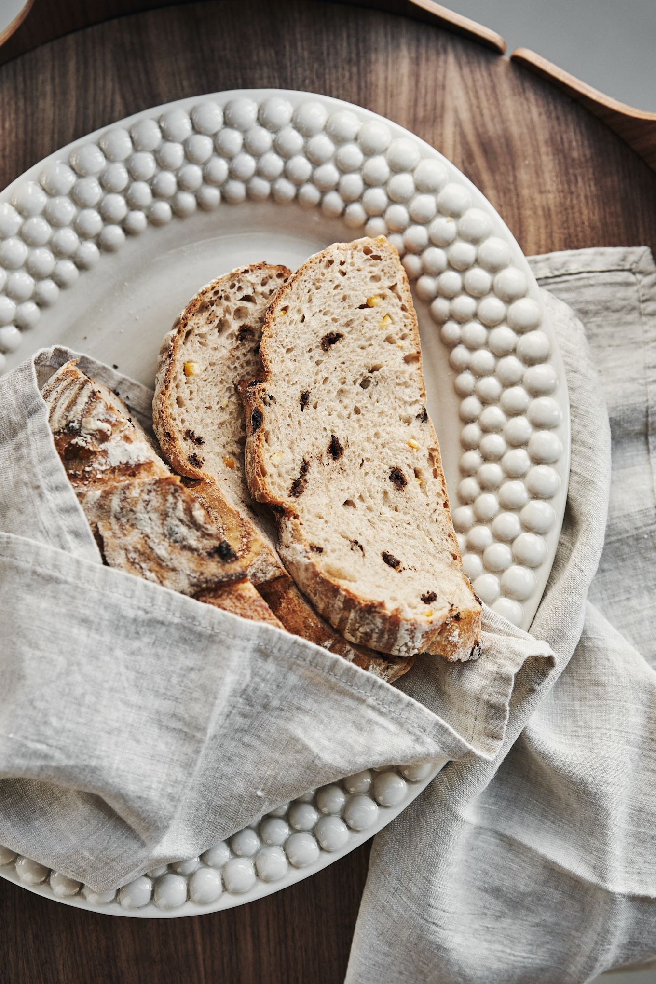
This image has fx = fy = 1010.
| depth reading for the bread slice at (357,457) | 0.389 m |
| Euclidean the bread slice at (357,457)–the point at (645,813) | 0.178 m |
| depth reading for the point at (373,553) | 0.378 m |
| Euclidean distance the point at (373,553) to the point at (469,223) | 0.134 m |
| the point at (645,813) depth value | 0.392 m |
